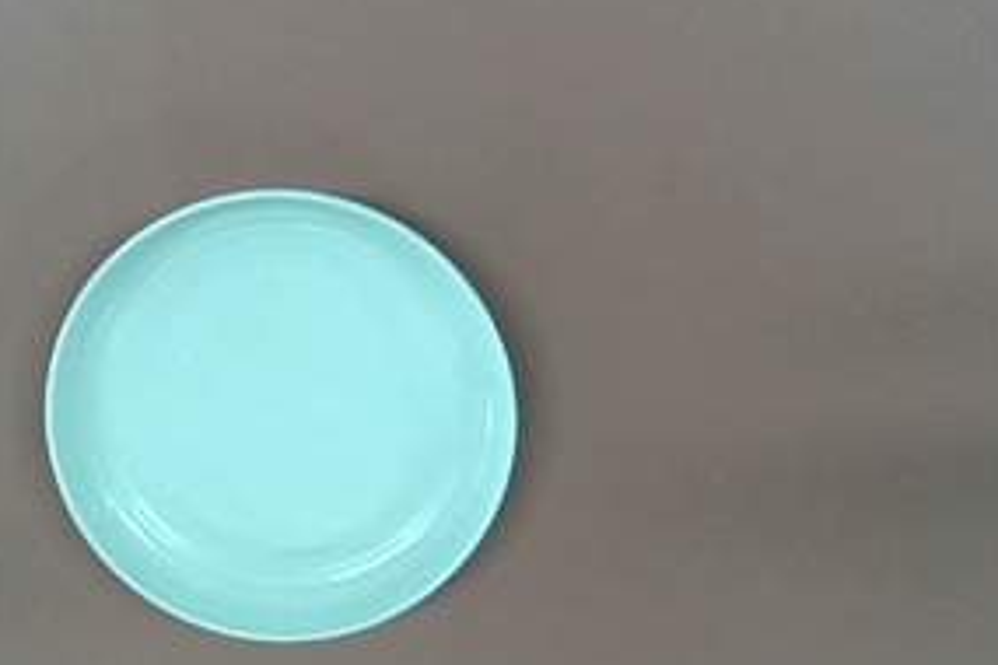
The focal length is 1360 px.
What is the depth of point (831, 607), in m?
0.611
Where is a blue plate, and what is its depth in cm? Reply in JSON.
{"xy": [278, 397], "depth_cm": 59.1}
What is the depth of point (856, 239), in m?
0.580
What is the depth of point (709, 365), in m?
0.591
